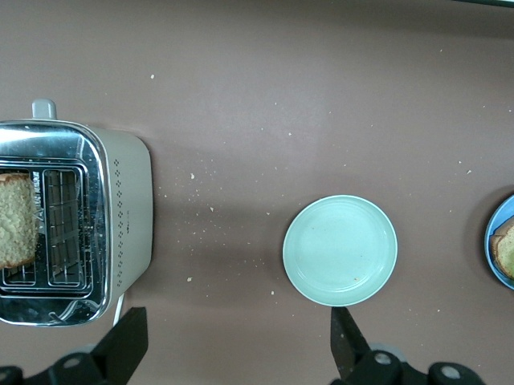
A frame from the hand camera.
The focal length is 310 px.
Sorting detections by x descending, would the mint-green plate near 339,251 come after or before an object sitting exactly at the image centre?
A: after
B: before
=> B
If the robot kept only the right half of the image, would the part of the mint-green plate near 339,251 still be visible?
A: yes
B: no
=> A
For the silver toaster near 124,208 to come early in a sideways sweep across the picture, which side should the sweep start on, right or left?
A: left
B: right
=> A
For the longest reach from an image edge to the silver toaster near 124,208, should the arm enter from the left or right edge?
A: left
B: right
=> B
